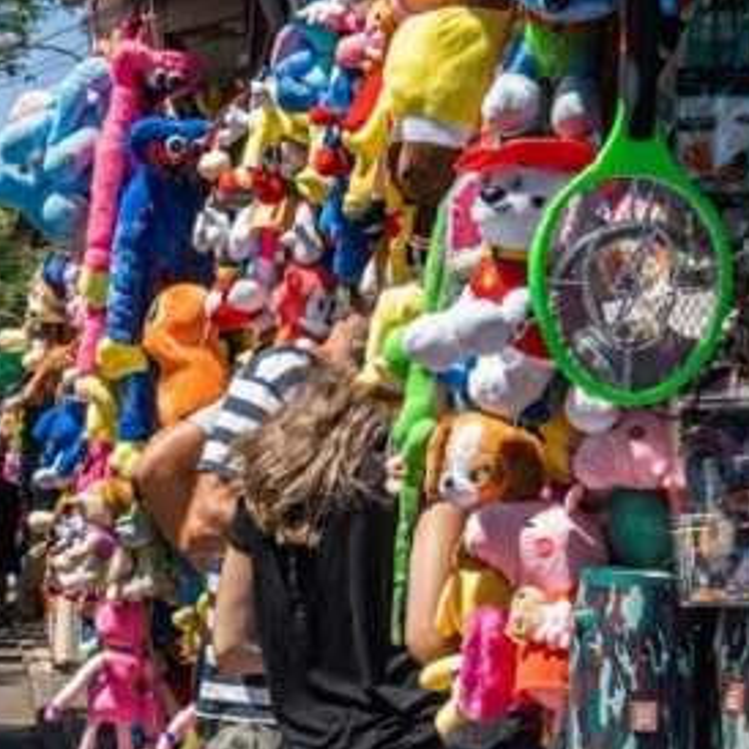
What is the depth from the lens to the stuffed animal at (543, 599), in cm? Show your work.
Opposite edges: (486, 504), (562, 710)
Actual size across the view ≈ 37.6 cm
Apparent size = √((562 − 486)² + (710 − 504)²) = 220 px
Focal length ≈ 2270 px
Distance from the camera = focal length × actual size ÷ apparent size = 2270 × 37.6 ÷ 220 = 388.0 cm
